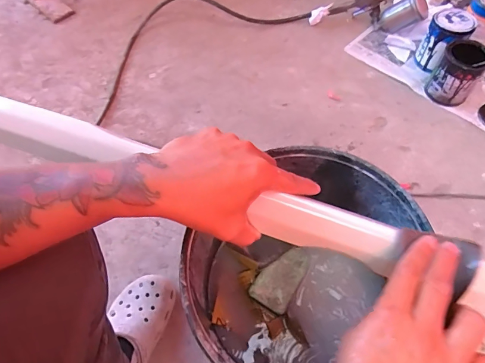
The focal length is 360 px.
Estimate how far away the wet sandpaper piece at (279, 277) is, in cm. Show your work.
Opposite edges: (296, 247), (264, 307)
Physical span ≈ 10.6 cm
Span in pixels = √((296 - 264)² + (307 - 247)²) = 68 px
Depth = focal length · physical span / span in pixels = 360 · 10.6 / 68 = 56.1 cm
